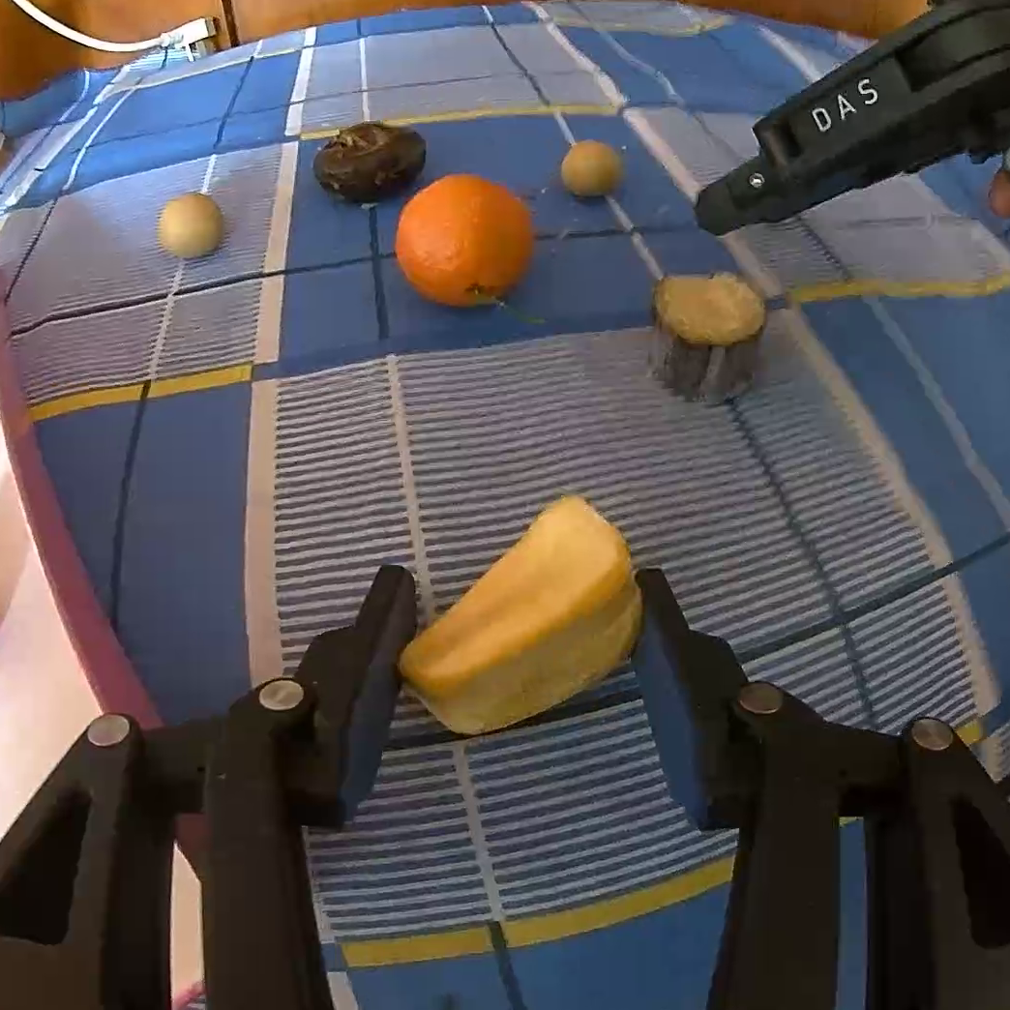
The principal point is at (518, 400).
What is the 3D position of the yellow fruit wedge relative to the camera, given as x, y, z in cm with axes x right, y down, z forward?
(0.5, 3.0, 9.1)

